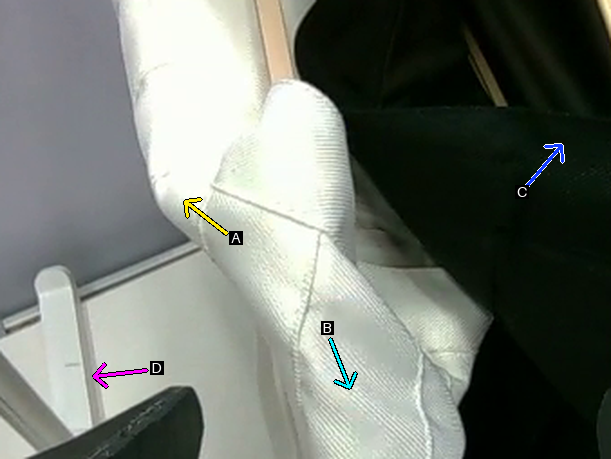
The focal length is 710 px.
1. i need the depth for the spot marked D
Looks like 60.5 cm.
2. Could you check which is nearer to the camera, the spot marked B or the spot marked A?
The nearer one is the spot marked B.
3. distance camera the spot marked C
Around 16.3 cm.
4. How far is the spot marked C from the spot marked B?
7.4 cm or so.
